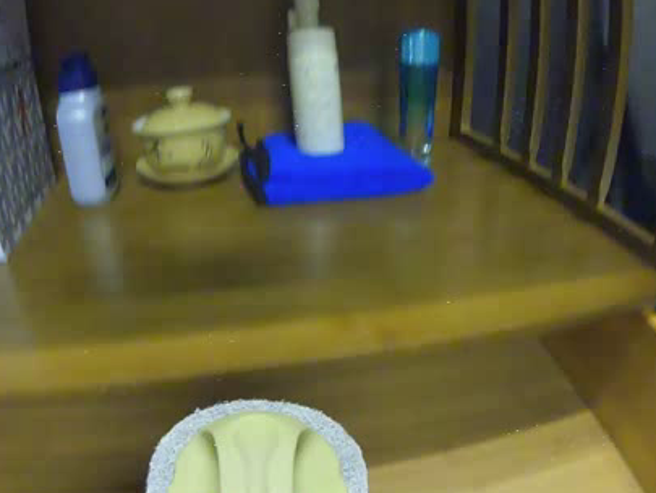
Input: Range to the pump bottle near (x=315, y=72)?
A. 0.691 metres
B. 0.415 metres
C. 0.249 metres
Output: B
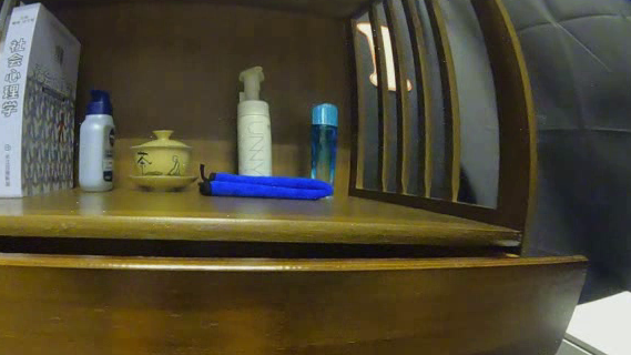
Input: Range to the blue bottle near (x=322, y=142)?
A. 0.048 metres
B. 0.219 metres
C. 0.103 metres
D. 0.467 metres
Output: D
